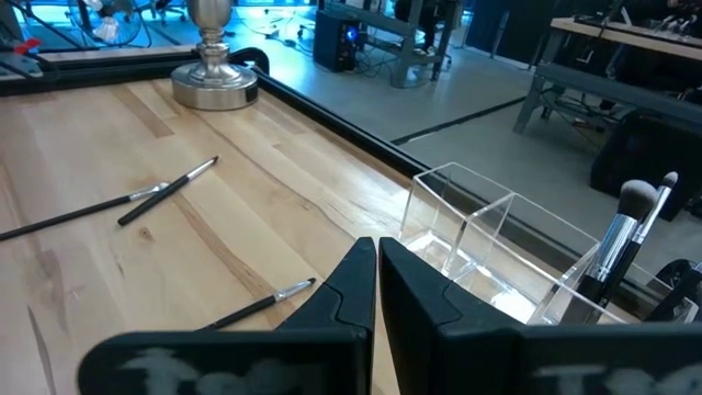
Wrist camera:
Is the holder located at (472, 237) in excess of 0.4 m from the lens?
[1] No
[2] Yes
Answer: 1
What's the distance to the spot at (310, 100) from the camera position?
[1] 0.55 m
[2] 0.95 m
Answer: 1
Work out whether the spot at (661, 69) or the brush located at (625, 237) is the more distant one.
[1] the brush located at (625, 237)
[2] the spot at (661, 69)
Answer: 2
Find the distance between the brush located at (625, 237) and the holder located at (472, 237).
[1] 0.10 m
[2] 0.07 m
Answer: 1
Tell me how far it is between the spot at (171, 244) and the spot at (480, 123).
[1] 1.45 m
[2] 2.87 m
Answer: 2
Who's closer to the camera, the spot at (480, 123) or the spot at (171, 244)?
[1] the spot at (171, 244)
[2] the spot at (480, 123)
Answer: 1
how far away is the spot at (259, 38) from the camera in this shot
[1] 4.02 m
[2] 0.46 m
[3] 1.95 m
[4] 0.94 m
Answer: 1
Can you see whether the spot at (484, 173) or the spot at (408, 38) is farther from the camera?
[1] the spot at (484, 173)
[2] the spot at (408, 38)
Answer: 2
